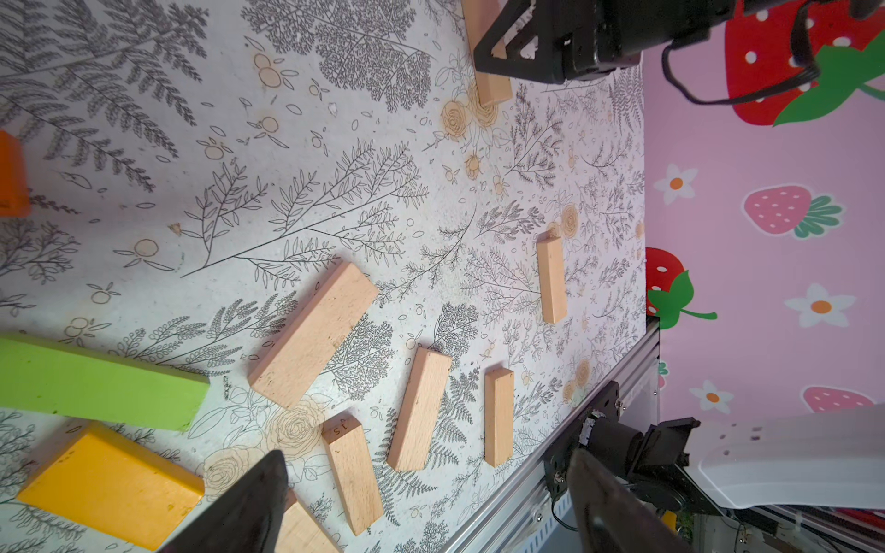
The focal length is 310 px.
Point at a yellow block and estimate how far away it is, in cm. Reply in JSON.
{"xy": [106, 485], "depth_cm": 13.9}
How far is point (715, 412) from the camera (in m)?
0.58
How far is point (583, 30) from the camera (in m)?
0.16
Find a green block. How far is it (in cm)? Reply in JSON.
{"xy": [152, 402], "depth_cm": 14.7}
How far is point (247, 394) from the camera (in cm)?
18.2
